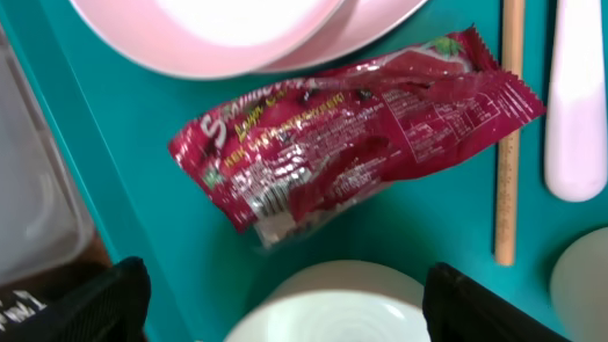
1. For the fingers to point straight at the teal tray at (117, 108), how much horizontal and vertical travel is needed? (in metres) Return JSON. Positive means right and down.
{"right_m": -0.088, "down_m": -0.003}
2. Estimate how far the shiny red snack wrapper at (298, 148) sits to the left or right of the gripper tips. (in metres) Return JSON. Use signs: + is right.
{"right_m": 0.005}
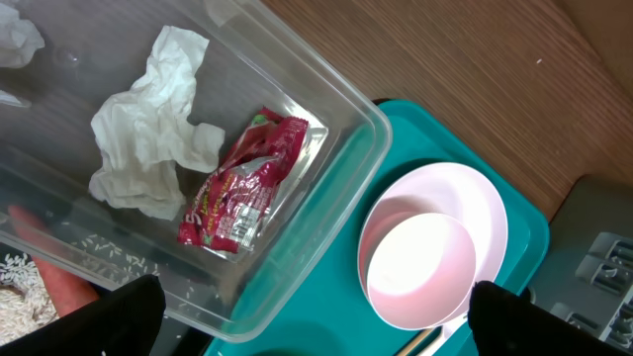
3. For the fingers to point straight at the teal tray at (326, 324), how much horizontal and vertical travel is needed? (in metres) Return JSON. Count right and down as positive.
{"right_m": 0.011, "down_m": 0.221}
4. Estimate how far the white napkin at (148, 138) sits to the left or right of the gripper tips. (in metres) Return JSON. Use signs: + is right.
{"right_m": -0.127}
